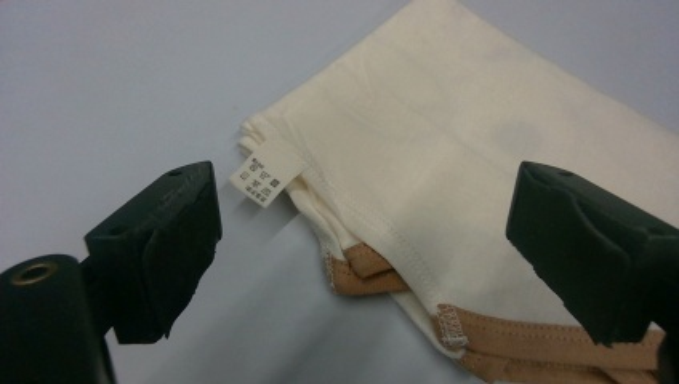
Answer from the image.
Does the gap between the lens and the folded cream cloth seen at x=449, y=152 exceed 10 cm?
Yes
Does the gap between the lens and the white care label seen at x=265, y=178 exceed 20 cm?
No
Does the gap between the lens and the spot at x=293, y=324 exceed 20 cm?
No
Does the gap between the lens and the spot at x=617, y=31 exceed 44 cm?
No
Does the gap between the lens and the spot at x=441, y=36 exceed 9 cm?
Yes
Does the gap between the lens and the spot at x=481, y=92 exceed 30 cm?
No
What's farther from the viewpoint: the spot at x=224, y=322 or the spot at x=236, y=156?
spot at x=236, y=156
